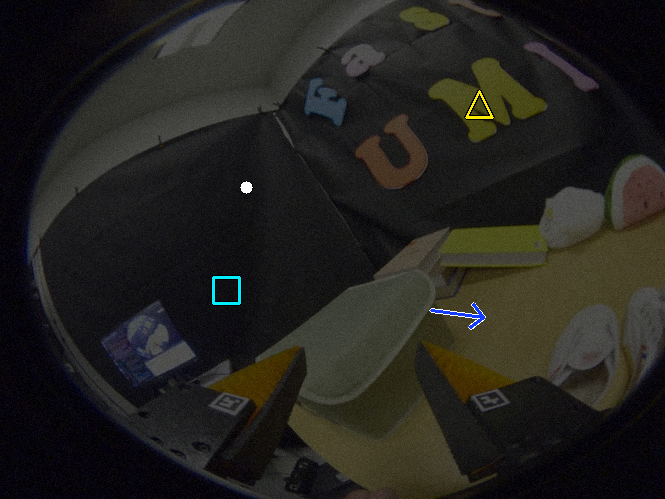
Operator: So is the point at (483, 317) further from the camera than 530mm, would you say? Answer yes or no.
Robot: No
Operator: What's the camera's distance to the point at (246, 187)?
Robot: I'd say 1009mm.
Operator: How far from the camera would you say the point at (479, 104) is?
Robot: It's 450mm away.
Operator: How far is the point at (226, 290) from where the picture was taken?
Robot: 890mm or so.
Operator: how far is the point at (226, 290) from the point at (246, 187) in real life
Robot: Roughly 565mm in a straight line.
